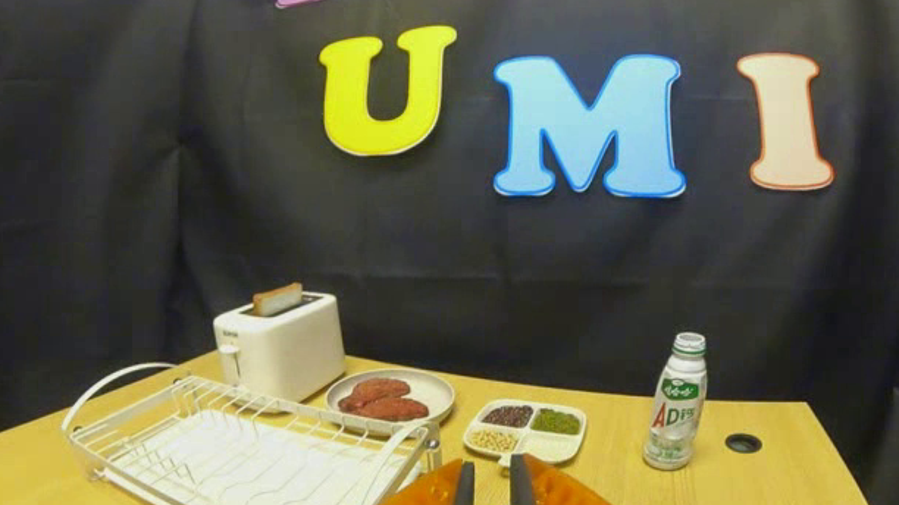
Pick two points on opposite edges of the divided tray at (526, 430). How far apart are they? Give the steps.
True size ~ 16.3 cm
Edges: (464, 432), (585, 432)
Apparent size = 585 - 464 = 121 px
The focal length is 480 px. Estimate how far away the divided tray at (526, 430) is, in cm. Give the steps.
Depth = focal length * true size / apparent size = 480 * 16.3 / 121 = 64.7 cm
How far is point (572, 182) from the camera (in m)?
0.829
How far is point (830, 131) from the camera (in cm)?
68.4
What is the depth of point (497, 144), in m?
0.846
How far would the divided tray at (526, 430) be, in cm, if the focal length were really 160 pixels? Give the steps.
Depth = focal length * true size / apparent size = 160 * 16.3 / 121 = 21.6 cm
